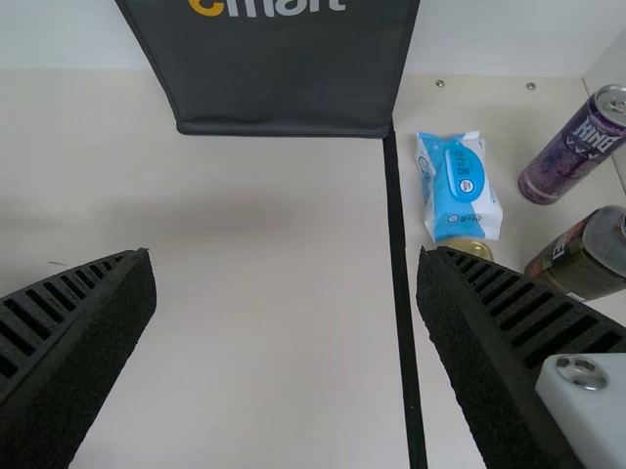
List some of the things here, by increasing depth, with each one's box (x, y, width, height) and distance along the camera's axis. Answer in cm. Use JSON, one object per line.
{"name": "purple drink can", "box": [517, 85, 109, 120], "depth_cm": 37.6}
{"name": "gold tin can", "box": [445, 238, 49, 24], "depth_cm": 42.6}
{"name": "black emart bag", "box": [116, 0, 303, 138], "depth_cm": 44.0}
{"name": "blue wet wipes pack", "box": [416, 132, 87, 109], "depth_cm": 44.5}

